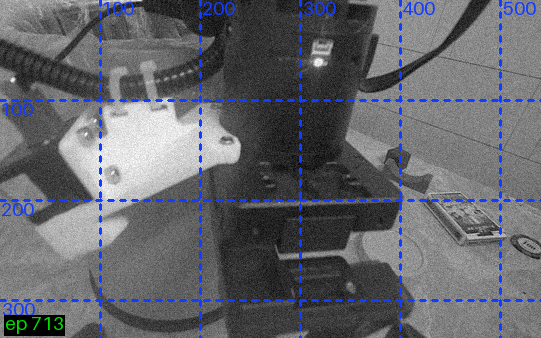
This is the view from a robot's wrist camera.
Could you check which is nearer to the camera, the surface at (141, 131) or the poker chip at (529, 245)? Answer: surface at (141, 131)
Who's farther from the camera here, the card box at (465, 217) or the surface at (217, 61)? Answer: card box at (465, 217)
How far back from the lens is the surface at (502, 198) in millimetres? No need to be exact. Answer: 528
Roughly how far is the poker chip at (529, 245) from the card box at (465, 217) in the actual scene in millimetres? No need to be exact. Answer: 86
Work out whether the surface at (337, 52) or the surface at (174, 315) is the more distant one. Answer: surface at (174, 315)
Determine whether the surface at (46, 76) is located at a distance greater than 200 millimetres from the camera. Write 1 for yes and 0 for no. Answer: 0
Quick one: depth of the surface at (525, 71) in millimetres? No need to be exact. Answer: 516
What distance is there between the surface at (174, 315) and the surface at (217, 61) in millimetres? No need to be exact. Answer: 262
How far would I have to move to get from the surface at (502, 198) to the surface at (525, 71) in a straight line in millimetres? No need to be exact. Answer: 198
